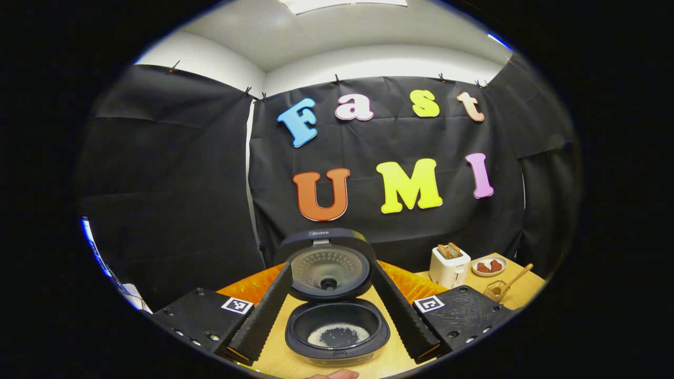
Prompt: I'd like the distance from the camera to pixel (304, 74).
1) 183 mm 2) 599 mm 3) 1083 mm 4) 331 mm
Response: 3

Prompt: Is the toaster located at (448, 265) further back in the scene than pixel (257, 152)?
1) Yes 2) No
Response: 2

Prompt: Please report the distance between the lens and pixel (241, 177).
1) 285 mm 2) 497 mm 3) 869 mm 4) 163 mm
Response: 3

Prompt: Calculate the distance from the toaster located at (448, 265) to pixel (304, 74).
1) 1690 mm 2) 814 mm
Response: 1

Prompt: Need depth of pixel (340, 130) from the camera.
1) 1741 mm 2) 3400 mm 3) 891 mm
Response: 3

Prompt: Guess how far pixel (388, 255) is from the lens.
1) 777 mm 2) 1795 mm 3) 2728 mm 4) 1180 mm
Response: 1

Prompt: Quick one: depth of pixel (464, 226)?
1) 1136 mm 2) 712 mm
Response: 2

